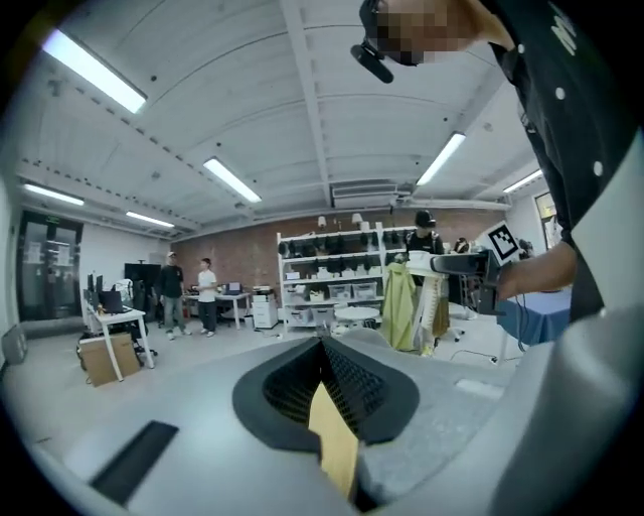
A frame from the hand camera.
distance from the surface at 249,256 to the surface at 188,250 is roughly 2.43 m
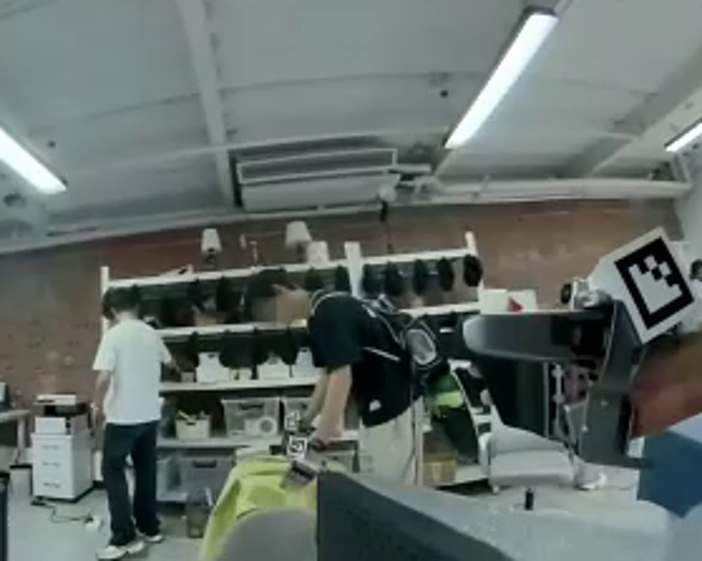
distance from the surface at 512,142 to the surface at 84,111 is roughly 3.76 m
